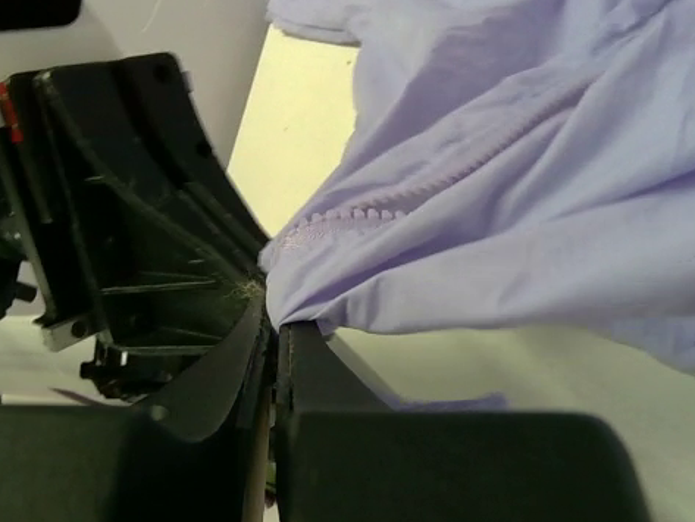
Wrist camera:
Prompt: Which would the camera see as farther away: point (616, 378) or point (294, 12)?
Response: point (294, 12)

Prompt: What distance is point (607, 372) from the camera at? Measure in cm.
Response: 25.4

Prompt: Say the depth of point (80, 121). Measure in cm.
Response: 18.1

